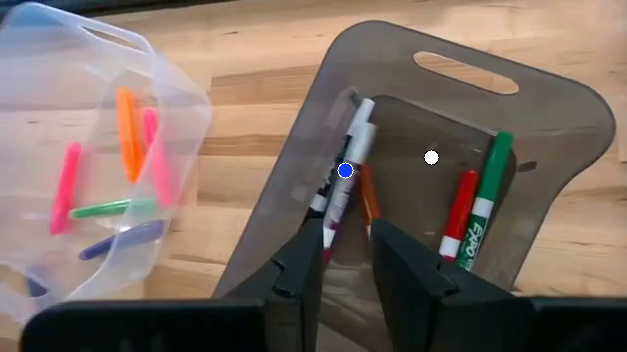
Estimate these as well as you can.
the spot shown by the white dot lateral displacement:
7.0 cm right
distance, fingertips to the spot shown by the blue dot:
12.2 cm
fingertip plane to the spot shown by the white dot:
11.9 cm
